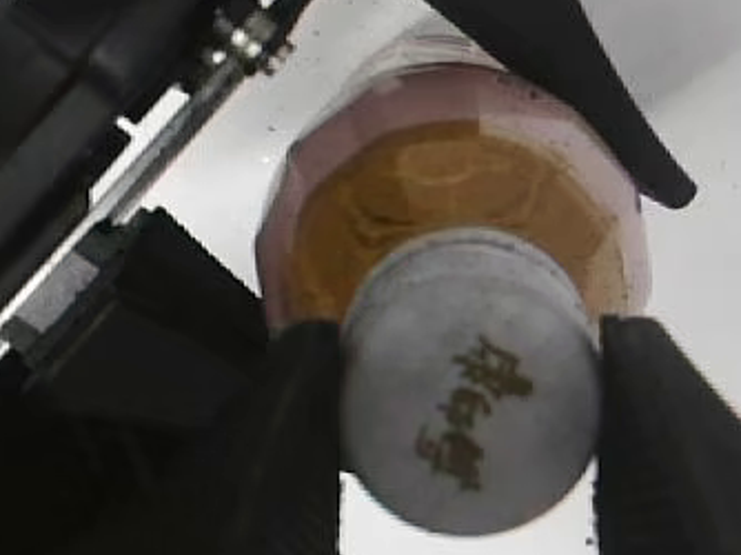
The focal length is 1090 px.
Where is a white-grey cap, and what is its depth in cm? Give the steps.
Position in the image: (471, 389)
Opposite edges: (471, 229), (471, 533)
Apparent size = 533 − 229 = 304 px
Real size ≈ 3.2 cm
Distance = focal length × real size ÷ apparent size = 1090 × 3.2 ÷ 304 = 11.5 cm
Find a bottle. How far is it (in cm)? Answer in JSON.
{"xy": [486, 263], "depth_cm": 11.4}
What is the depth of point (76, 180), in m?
0.166
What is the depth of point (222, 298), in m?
0.184
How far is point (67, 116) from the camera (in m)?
0.152
